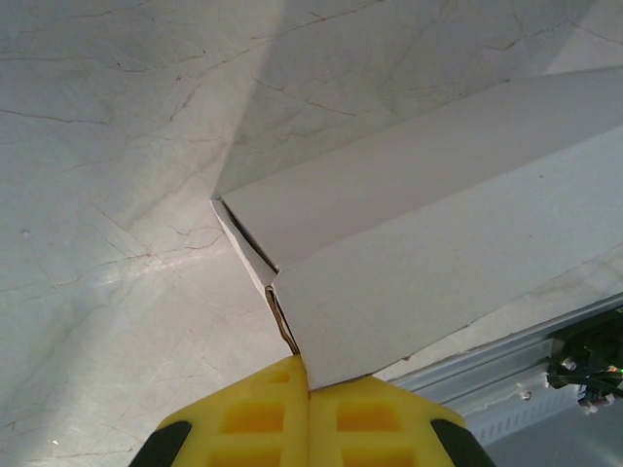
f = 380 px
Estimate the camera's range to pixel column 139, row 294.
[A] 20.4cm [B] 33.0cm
[A]
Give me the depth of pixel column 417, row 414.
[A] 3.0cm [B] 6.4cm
[B]
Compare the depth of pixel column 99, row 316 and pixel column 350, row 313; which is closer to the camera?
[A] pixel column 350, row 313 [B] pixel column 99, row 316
[A]
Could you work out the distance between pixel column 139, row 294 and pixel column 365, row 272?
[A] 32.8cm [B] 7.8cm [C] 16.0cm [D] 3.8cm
[C]
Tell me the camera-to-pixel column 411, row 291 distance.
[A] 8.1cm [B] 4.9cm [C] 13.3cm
[A]
